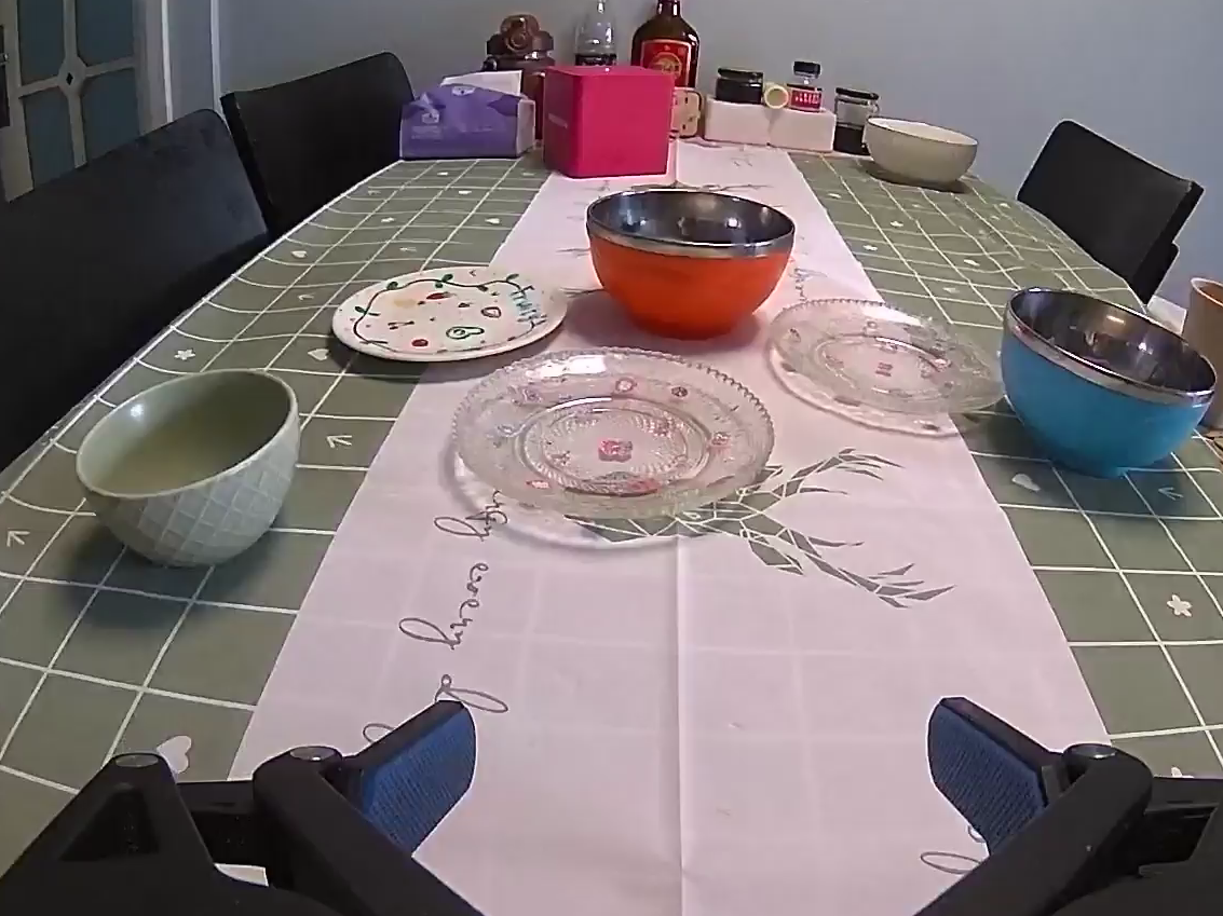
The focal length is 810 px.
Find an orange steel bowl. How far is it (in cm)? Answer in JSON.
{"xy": [687, 258], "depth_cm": 42.3}
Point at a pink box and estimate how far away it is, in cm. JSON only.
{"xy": [602, 117], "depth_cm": 77.4}
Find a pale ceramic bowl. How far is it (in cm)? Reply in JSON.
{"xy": [171, 496], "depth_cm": 23.4}
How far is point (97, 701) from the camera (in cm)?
22.0
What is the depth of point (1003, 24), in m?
1.009
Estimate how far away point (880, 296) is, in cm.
58.3
